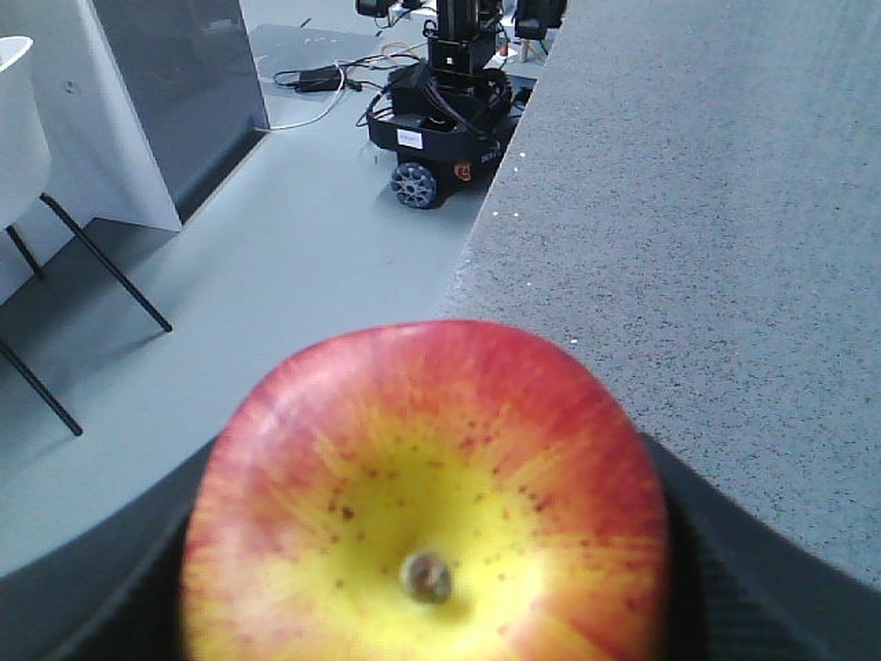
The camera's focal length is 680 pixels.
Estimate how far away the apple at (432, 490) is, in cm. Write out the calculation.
Real span ≈ 5.9 cm
Opposite edges: (200, 490), (661, 490)
Span in the image = 661 - 200 = 461 px
Depth = focal length · real span / span in the image = 680 · 5.9 / 461 = 8.7 cm
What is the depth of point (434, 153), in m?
2.06
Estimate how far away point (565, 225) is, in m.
0.72
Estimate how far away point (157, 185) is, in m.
2.07
